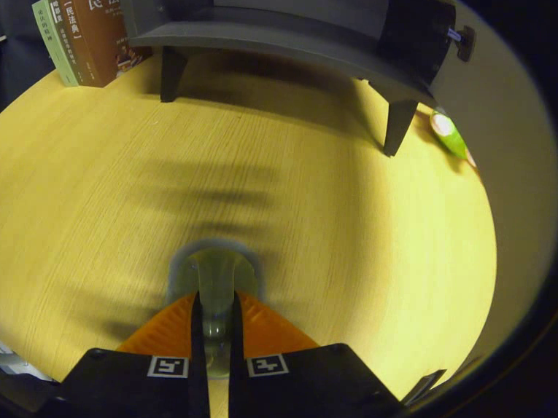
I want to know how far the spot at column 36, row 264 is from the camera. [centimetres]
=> The spot at column 36, row 264 appears at a camera distance of 14.4 cm.
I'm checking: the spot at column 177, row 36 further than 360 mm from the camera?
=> No
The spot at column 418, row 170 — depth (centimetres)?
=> The spot at column 418, row 170 sits 31.2 cm from the camera.
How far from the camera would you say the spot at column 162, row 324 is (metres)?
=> Looking through the camera, the spot at column 162, row 324 is about 0.096 m away.
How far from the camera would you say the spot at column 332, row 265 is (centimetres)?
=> Measured from the camera, the spot at column 332, row 265 is 22.0 cm away.
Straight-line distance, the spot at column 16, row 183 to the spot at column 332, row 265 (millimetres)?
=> The 3D distance between the spot at column 16, row 183 and the spot at column 332, row 265 comes to 406 mm.
